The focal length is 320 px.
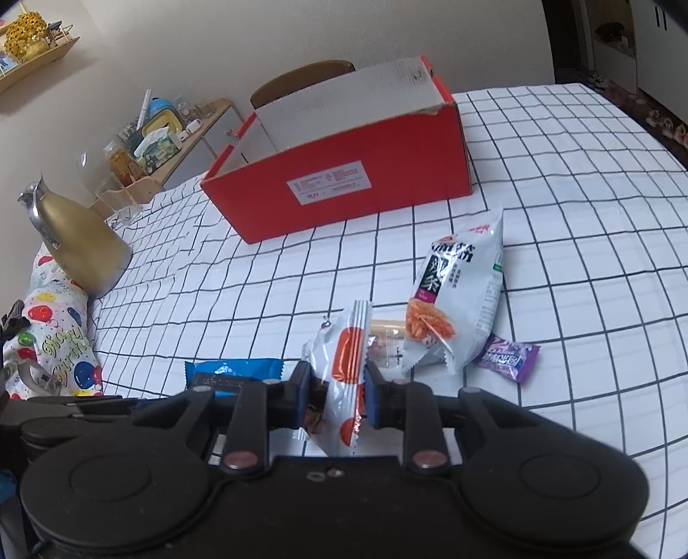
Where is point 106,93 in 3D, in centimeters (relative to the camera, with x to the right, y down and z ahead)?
(-90.0, -77.9, 81.6)

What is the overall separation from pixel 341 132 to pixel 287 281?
0.158 metres

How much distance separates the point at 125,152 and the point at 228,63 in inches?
21.92

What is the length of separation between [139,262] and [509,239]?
610 mm

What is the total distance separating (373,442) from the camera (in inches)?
7.44

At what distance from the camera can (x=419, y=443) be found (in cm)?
6.3

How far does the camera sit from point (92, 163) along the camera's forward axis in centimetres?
70.3

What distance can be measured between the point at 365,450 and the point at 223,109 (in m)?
1.253

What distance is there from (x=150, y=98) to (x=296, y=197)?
1.161 meters

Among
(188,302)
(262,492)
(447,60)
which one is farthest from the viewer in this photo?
(447,60)

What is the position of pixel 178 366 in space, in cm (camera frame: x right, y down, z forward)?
(-17.8, 8.2, 32.0)

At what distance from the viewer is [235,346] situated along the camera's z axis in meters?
0.304

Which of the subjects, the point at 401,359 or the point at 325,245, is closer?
the point at 401,359

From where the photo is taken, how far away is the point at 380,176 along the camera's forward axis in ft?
0.968

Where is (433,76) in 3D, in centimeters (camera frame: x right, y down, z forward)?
(10.6, -24.0, 28.5)

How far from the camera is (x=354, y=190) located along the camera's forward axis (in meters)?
0.313

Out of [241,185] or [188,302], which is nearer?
[241,185]

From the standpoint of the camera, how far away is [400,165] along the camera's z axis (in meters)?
0.281

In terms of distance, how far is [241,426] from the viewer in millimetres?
69

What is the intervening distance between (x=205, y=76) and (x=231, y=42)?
0.601 feet

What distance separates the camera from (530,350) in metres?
0.180

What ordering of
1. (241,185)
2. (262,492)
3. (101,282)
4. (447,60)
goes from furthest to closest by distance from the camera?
(447,60) > (101,282) > (241,185) > (262,492)
